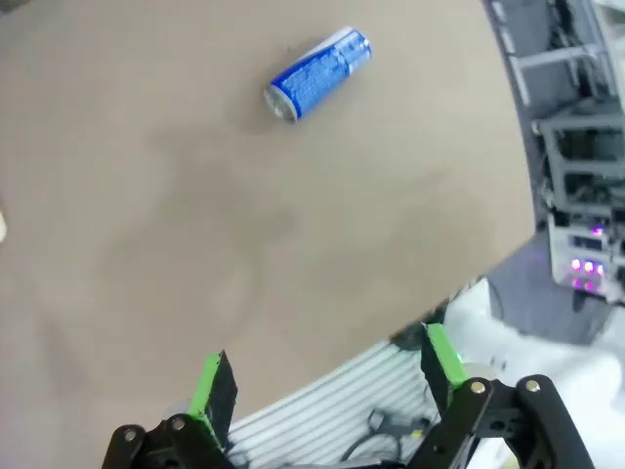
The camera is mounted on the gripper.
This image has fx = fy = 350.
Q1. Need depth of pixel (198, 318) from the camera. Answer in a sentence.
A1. The depth is 39.9 cm.

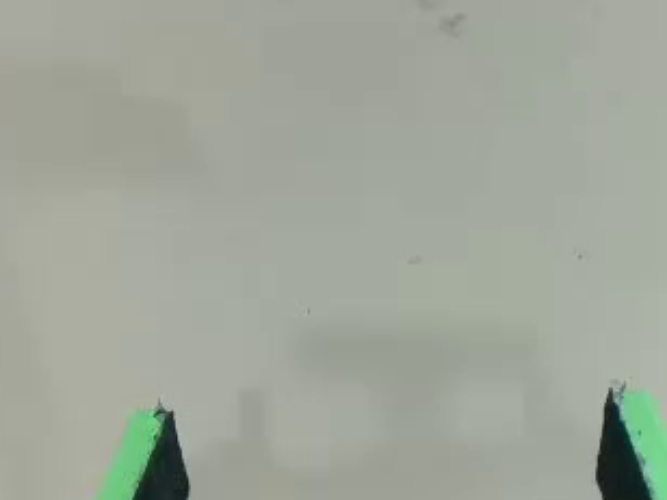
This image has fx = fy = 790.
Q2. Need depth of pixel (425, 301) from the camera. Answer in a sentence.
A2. The depth is 26.0 cm.

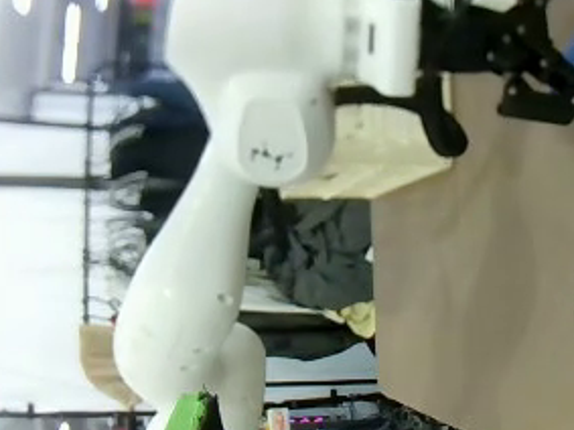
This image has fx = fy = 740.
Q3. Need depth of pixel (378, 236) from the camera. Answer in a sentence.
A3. The depth is 125.1 cm.

